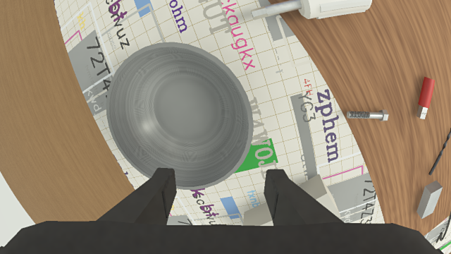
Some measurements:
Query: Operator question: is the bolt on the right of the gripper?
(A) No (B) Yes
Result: B
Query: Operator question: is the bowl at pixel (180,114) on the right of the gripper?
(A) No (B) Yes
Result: A
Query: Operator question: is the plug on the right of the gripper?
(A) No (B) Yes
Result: B
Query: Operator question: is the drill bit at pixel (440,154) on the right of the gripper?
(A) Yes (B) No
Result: A
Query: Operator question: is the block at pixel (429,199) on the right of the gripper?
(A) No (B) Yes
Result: B
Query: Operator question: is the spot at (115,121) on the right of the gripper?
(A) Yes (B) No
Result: B
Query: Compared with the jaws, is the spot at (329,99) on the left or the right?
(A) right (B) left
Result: A
